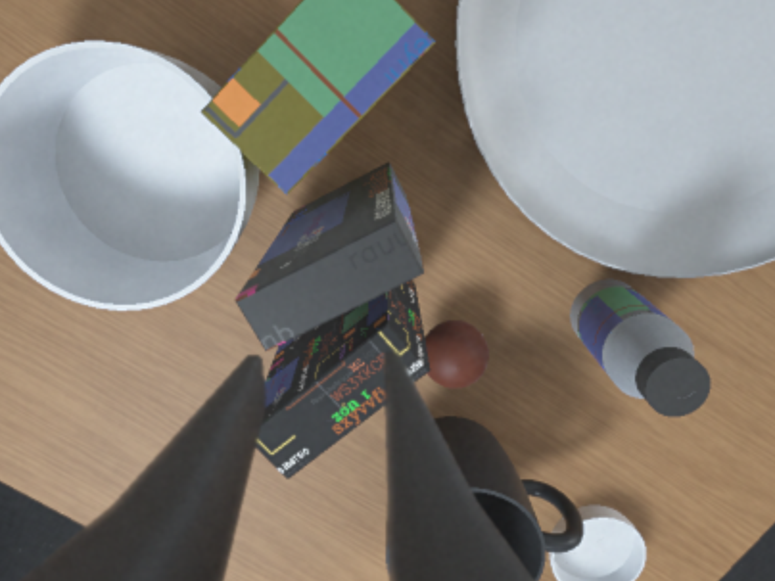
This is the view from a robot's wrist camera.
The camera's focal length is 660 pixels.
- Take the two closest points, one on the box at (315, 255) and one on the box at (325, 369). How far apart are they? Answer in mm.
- 23 millimeters
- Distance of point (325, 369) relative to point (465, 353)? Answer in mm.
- 111 millimeters
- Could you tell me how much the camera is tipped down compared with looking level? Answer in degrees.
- 72 degrees
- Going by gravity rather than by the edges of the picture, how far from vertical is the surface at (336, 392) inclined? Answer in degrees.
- 90 degrees
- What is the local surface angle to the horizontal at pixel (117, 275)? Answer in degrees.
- 85 degrees
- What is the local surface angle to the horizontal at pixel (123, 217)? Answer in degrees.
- 0 degrees
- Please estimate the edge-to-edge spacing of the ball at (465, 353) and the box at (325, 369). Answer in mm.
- 23 millimeters
